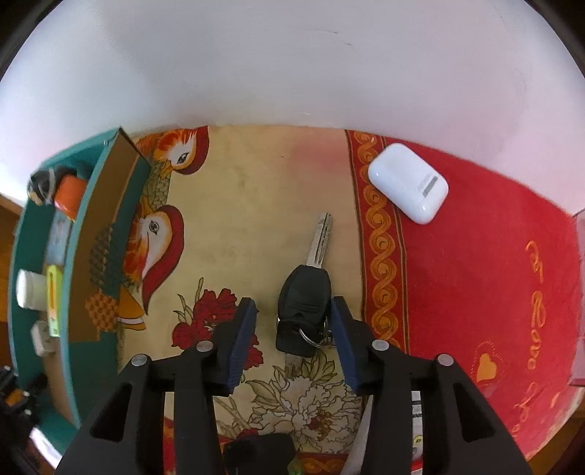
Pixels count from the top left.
- Please give distance of the black car key at pixel [305, 296] from the white earbud case at pixel [408, 183]. Give it in cm. Tell me briefly.
- Somewhere around 9.1 cm.
- Which is farther away in this picture, the black car key at pixel [305, 296] or pixel [252, 159]? Answer in a sentence.
- That's pixel [252, 159].
- i need the depth for the white earbud case at pixel [408, 183]
Give it in cm. Answer in a sentence.
- The camera is 12.1 cm from the white earbud case at pixel [408, 183].
- Which is at less depth: pixel [117, 214] or pixel [144, 186]? Answer in a sentence.
- The closer one is pixel [117, 214].
- How far is pixel [113, 143] from where the picture was taken in cm? Tell me briefly.
- Roughly 10.7 cm from the viewpoint.
- What distance separates pixel [400, 337] from the camera in cm? Tell me briefly.
- Approximately 11.7 cm.
- Kindly provide the distance between pixel [292, 343] and pixel [144, 186]. Give it in cm. Tell me briefly.
- Around 16.5 cm.
- dist pixel [252, 159] to pixel [400, 337] in cm? Answer in a sentence.
- They're about 15.5 cm apart.
